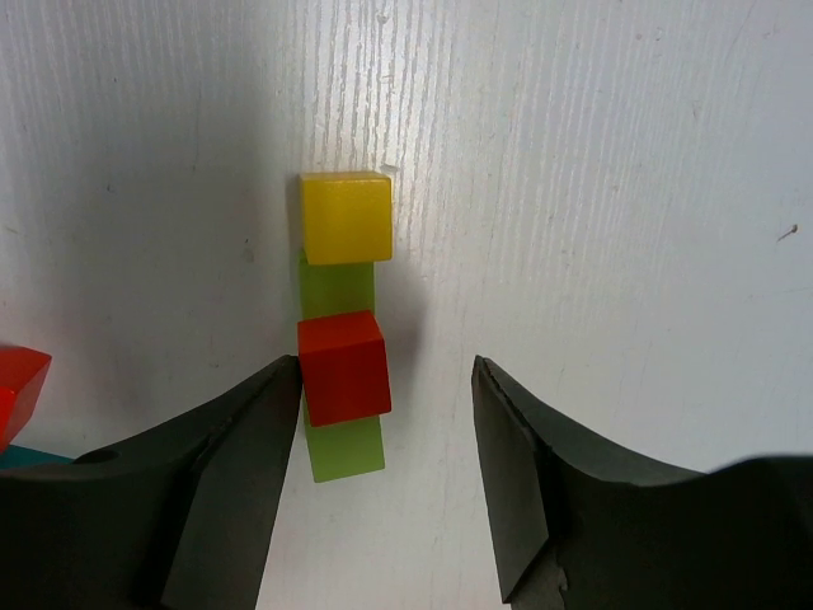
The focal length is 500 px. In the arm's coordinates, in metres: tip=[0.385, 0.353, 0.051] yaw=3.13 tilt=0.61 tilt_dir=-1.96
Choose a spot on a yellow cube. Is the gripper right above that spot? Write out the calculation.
Yellow cube: pixel (346, 203)
Spot straight below the gripper: (385, 367)
Gap right in the picture ≈ -0.010 m
Gap up in the picture ≈ 0.048 m
Picture right, in the arm's axes = (cos(yaw), sin(yaw)) = (cos(3.13), sin(3.13)) = (-1.000, 0.012)
Picture up, in the arm's axes = (-sin(yaw), cos(yaw)) = (-0.012, -1.000)
Move = gap right × picture right + gap up × picture up = -0.010 × (-1.000, 0.012) + 0.048 × (-0.012, -1.000) = (0.009, -0.048) m
Goal = tip + move = (0.385, 0.353) + (0.009, -0.048) = (0.394, 0.305) m
Length of the move = √(0.009² + (-0.048)²) = 0.049 m
Lined up (within 0.02 m)? 0.049 ≥ 0.02, so no
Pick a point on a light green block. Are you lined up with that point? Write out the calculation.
Light green block: pixel (332, 289)
Spot straight below the gripper: (385, 367)
Gap right in the picture ≈ -0.013 m
Gap up in the picture ≈ 0.020 m
Picture right, in the arm's axes = (cos(yaw), sin(yaw)) = (cos(3.13), sin(3.13)) = (-1.000, 0.012)
Picture up, in the arm's axes = (-sin(yaw), cos(yaw)) = (-0.012, -1.000)
Move = gap right × picture right + gap up × picture up = -0.013 × (-1.000, 0.012) + 0.020 × (-0.012, -1.000) = (0.013, -0.020) m
Goal = tip + move = (0.385, 0.353) + (0.013, -0.020) = (0.398, 0.333) m
Length of the move = √(0.013² + (-0.020)²) = 0.024 m
Lined up (within 0.02 m)? 0.024 ≥ 0.02, so no
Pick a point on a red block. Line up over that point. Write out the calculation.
Red block: pixel (343, 356)
Spot straight below the gripper: (385, 367)
Gap right in the picture ≈ -0.013 m
Gap up in the picture ≈ 0.006 m
Picture right, in the arm's axes = (cos(yaw), sin(yaw)) = (cos(3.13), sin(3.13)) = (-1.000, 0.012)
Picture up, in the arm's axes = (-sin(yaw), cos(yaw)) = (-0.012, -1.000)
Move = gap right × picture right + gap up × picture up = -0.013 × (-1.000, 0.012) + 0.006 × (-0.012, -1.000) = (0.013, -0.006) m
Goal = tip + move = (0.385, 0.353) + (0.013, -0.006) = (0.398, 0.347) m
Length of the move = √(0.013² + (-0.006)²) = 0.014 m
Lined up before moving (within 0.02 m)? 0.014 < 0.02, so yes
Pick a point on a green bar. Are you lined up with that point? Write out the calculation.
Green bar: pixel (346, 450)
Spot straight below the gripper: (385, 367)
Gap right in the picture ≈ -0.012 m
Gap up in the picture ≈ -0.034 m
Picture right, in the arm's axes = (cos(yaw), sin(yaw)) = (cos(3.13), sin(3.13)) = (-1.000, 0.012)
Picture up, in the arm's axes = (-sin(yaw), cos(yaw)) = (-0.012, -1.000)
Move = gap right × picture right + gap up × picture up = -0.012 × (-1.000, 0.012) + (-0.034) × (-0.012, -1.000) = (0.012, 0.034) m
Goal = tip + move = (0.385, 0.353) + (0.012, 0.034) = (0.397, 0.387) m
Length of the move = √(0.012² + 0.034²) = 0.036 m
Lined up (within 0.02 m)? 0.036 ≥ 0.02, so no
